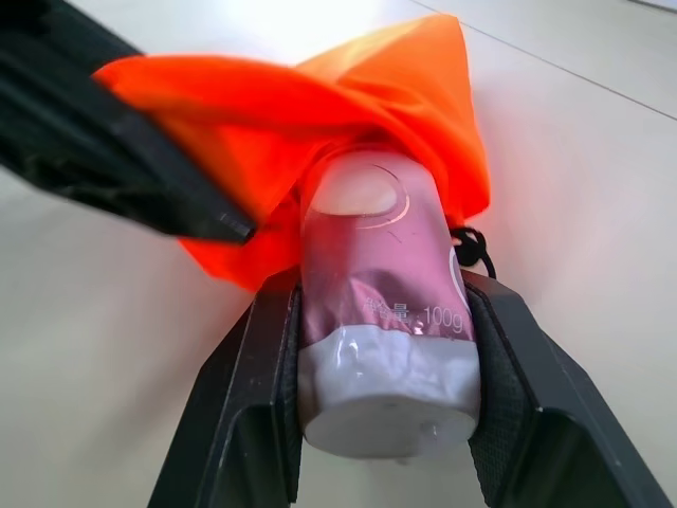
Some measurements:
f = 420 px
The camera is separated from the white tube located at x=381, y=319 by 6.5 cm.
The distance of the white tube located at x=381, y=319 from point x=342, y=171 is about 3.7 cm.
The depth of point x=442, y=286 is 7.0 cm.
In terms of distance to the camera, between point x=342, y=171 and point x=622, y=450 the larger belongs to point x=342, y=171.
